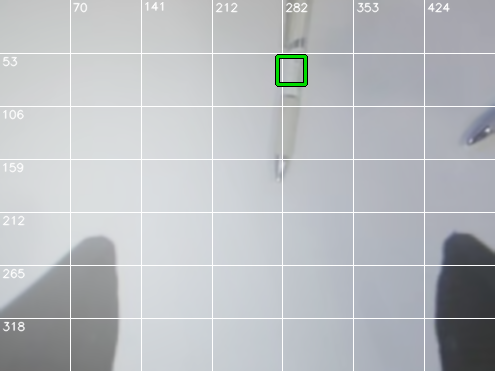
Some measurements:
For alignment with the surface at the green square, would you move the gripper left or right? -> right
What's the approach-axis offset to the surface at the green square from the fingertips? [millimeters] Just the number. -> 301
